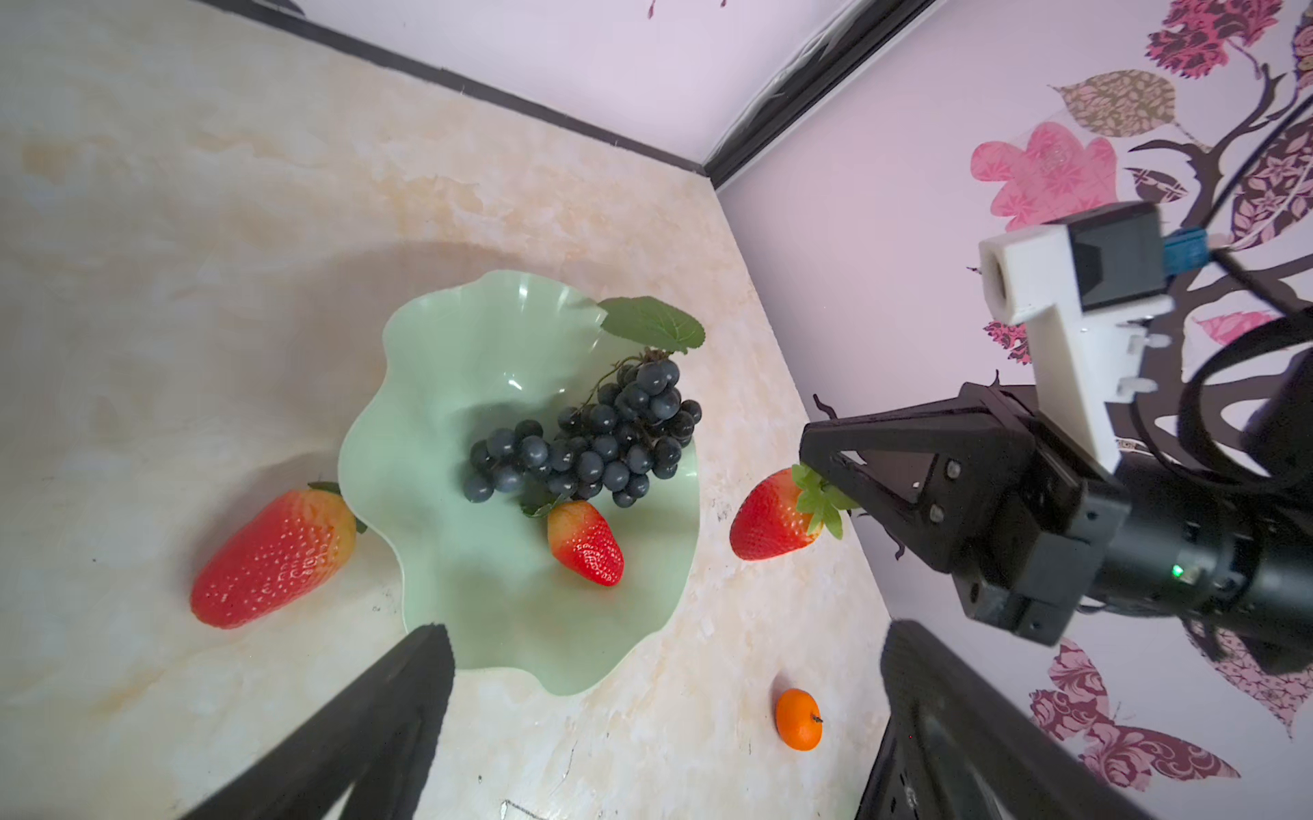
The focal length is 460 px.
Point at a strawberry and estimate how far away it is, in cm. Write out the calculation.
Pixel: (284, 553)
Opposite edges: (245, 525), (302, 595)
Size in the image = sqrt((302 - 245)**2 + (595 - 525)**2) = 90 px
Actual size ~ 3.6 cm
Distance from the camera = focal length * actual size / size in the image = 460 * 3.6 / 90 = 18.4 cm
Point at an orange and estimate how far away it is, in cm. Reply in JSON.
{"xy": [800, 721], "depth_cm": 39.2}
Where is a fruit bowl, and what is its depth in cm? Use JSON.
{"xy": [499, 348], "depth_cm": 30.2}
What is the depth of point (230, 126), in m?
0.263
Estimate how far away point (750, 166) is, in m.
0.737
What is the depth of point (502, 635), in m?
0.227
